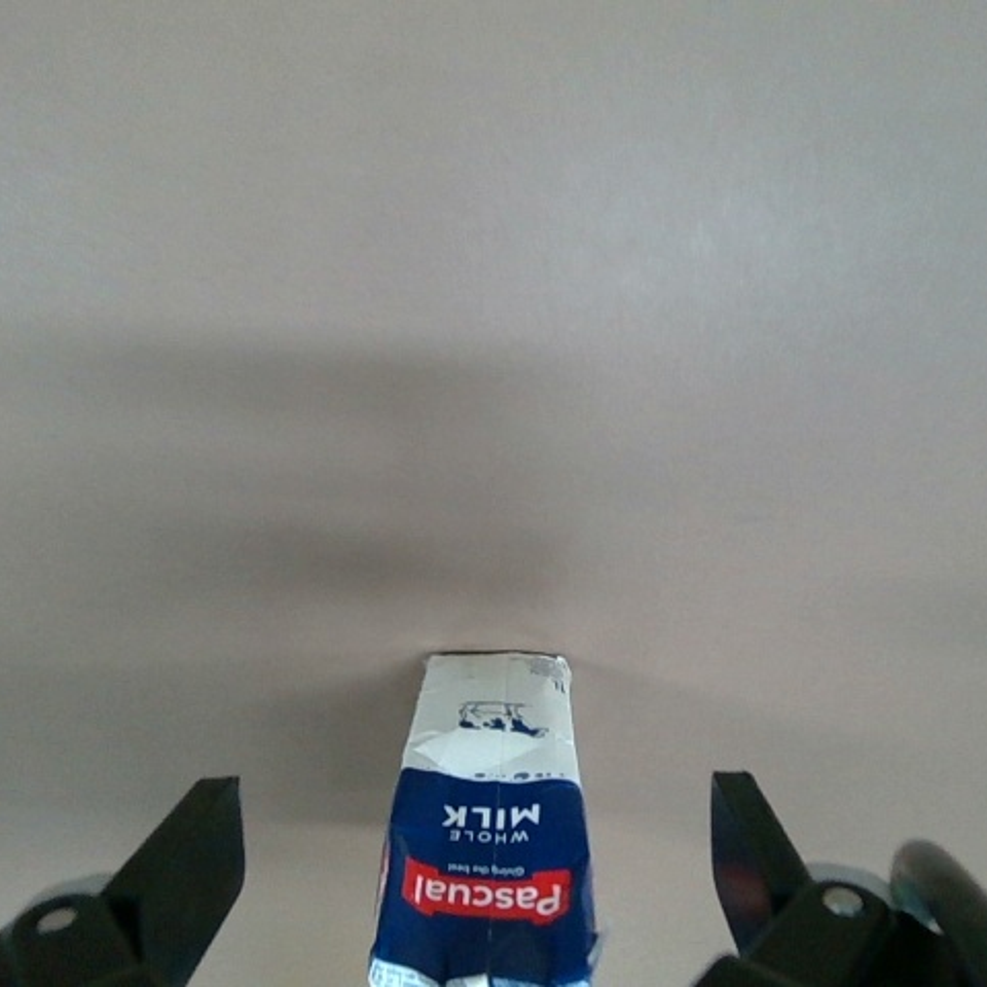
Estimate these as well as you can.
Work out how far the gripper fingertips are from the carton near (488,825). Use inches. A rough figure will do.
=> The gap is 4 in.
